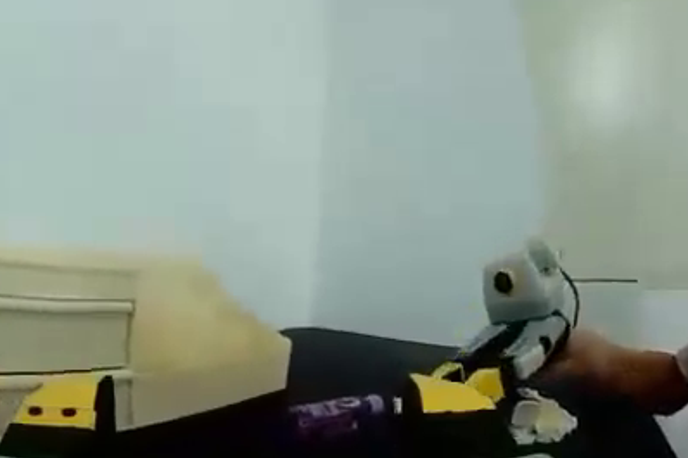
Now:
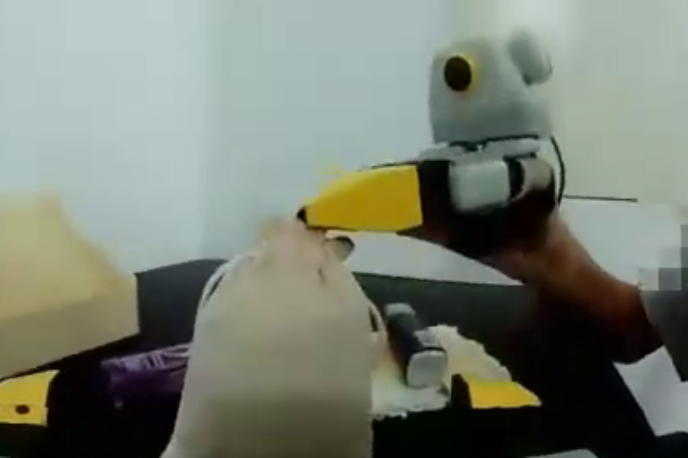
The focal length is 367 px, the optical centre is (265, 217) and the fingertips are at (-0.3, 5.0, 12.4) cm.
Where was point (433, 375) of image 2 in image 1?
[529, 419]
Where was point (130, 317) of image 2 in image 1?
[283, 374]
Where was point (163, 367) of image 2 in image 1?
[335, 414]
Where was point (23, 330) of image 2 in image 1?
[205, 380]
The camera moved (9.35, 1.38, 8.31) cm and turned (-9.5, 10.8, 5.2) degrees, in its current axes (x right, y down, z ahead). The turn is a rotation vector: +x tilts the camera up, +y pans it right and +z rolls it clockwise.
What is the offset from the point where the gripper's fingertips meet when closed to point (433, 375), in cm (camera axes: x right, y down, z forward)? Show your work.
Same point in image 1: (529, 419)
Lens distortion: too large to triangulate
Depth by eye ≈ 20.9 cm
Right of the camera ≈ 11.1 cm
Down from the camera ≈ 10.5 cm
From the fingertips = (right, down, depth) - fingertips = (11.1, 10.5, 20.9) - (-0.3, 5.0, 12.4) = (11.4, 5.5, 8.5) cm
If I closed now, would that point be between the fingertips? no
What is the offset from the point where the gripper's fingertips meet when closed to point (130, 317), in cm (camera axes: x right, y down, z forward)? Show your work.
Same point in image 1: (283, 374)
Lens distortion: too large to triangulate
Depth by eye ≈ 34.9 cm
Right of the camera ≈ -13.9 cm
Down from the camera ≈ 10.2 cm
From the fingertips = (right, down, depth) - fingertips = (-13.9, 10.2, 34.9) - (-0.3, 5.0, 12.4) = (-13.6, 5.2, 22.5) cm
If I closed now, would that point be between the fingertips? no
